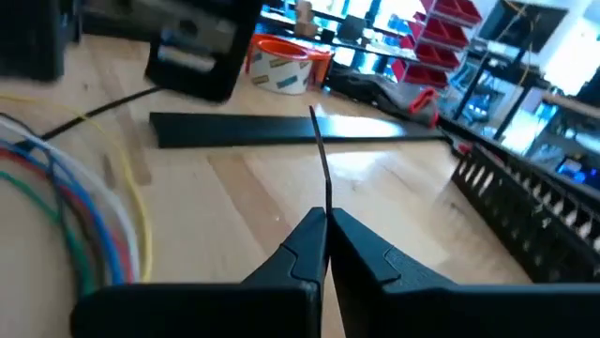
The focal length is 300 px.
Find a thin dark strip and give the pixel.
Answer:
(328, 193)

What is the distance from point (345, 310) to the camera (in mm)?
83

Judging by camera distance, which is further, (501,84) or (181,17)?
(501,84)

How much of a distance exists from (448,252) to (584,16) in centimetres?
344.4

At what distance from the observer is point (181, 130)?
0.855 feet

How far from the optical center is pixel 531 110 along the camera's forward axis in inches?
116.59

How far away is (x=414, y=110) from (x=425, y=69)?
12.405 feet

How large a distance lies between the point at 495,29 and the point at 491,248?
10.793 feet

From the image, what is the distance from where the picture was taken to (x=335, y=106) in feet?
1.52

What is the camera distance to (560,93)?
2.61 m

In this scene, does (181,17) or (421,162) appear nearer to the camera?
(181,17)

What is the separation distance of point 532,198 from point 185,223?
257 millimetres

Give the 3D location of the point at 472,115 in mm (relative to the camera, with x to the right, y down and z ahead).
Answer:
(1939, -606, 3404)

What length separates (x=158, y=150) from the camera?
238 mm

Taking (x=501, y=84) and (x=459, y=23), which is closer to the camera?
(x=501, y=84)

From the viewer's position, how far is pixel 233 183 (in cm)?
22.7

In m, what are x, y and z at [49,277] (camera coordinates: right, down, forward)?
(-0.110, 0.047, 0.132)

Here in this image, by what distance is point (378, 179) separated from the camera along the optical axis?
295mm
